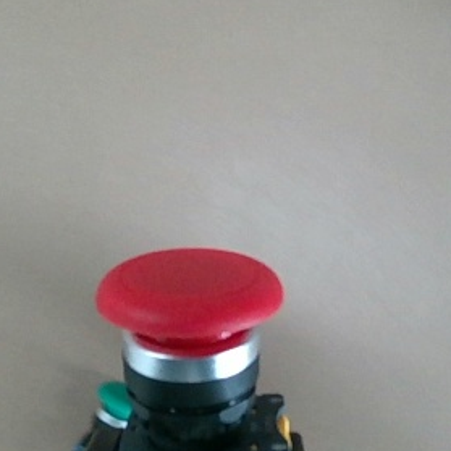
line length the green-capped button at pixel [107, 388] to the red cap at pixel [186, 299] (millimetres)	289
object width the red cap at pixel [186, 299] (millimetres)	40
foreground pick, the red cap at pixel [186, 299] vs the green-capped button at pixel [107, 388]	red cap
